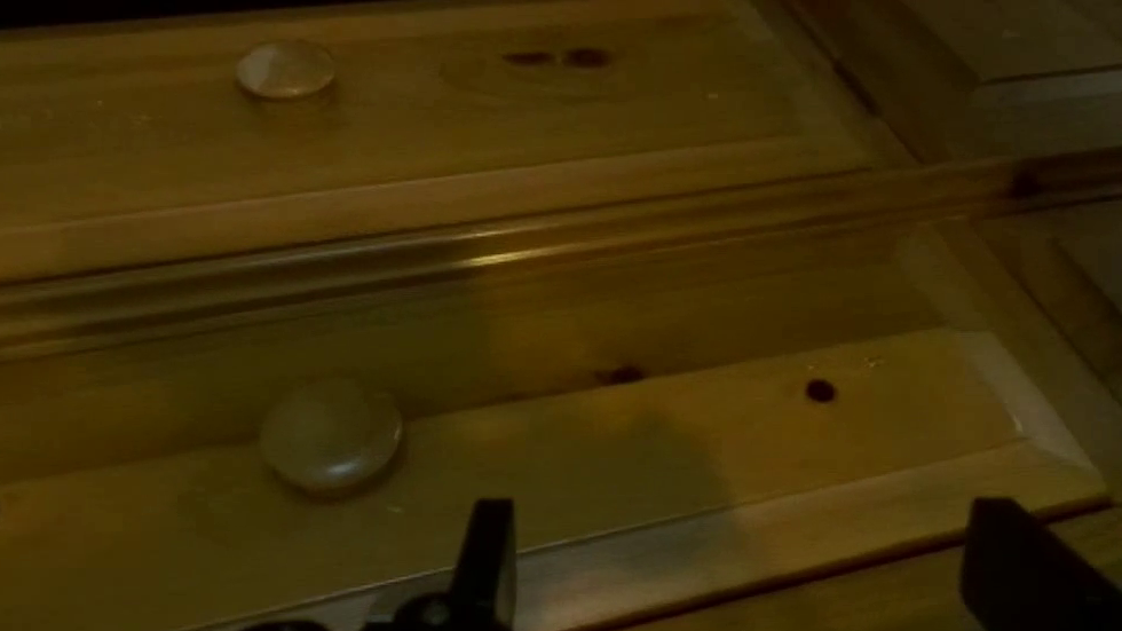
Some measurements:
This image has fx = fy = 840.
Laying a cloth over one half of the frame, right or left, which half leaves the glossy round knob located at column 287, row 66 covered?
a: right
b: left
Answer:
b
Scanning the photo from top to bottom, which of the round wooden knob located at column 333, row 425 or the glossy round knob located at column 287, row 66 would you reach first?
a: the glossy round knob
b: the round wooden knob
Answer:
a
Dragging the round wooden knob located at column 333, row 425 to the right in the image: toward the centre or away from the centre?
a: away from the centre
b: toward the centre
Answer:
b
